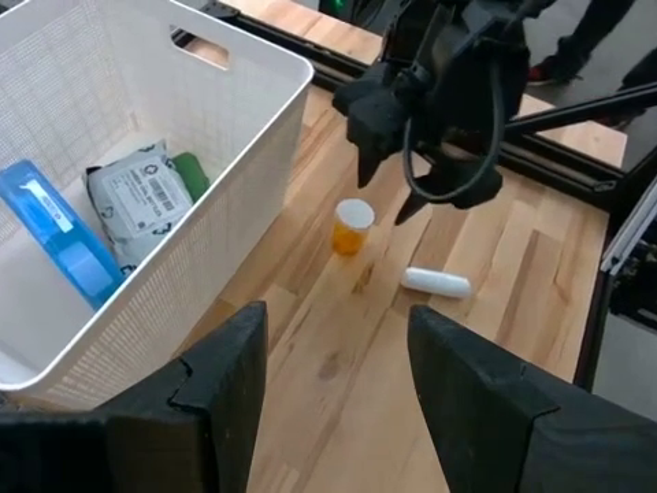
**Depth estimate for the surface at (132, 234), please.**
Approximately 49.2 cm.

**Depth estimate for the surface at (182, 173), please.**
Approximately 57.0 cm.

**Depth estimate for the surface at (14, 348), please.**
Approximately 45.5 cm.

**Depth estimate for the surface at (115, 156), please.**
Approximately 60.7 cm.

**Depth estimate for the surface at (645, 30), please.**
Approximately 264.7 cm.

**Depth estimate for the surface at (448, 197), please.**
Approximately 38.9 cm.

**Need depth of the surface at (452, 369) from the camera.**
Approximately 8.2 cm.

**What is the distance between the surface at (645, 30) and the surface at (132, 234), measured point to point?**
Approximately 321.8 cm.

